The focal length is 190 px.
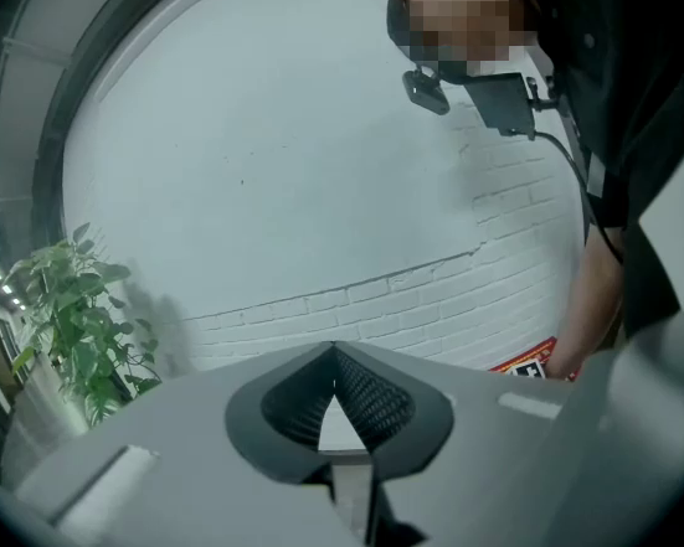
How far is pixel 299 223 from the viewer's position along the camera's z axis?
474 mm

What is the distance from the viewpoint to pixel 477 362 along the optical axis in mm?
535

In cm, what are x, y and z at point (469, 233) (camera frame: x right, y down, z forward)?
(34.3, -10.1, 43.8)

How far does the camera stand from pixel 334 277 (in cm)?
50.9

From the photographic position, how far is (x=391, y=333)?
542mm

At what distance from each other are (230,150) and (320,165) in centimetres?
28.3

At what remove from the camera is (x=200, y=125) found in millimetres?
405

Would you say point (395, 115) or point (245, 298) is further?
point (245, 298)

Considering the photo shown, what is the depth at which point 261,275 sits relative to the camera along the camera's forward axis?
1.740ft

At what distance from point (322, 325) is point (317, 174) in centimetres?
42.7

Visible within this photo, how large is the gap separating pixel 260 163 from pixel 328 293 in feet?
1.342

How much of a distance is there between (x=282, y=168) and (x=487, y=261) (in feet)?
2.031

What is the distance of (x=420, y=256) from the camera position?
470 mm

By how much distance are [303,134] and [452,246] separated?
490mm

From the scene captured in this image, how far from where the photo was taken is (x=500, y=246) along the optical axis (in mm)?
437

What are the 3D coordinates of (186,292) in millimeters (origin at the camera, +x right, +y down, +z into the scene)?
(-580, 82, 588)

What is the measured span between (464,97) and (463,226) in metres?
0.367

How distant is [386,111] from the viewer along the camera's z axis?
1.197ft

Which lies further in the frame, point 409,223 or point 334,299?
point 334,299

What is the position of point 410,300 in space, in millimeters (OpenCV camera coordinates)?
(190, 78, 508)
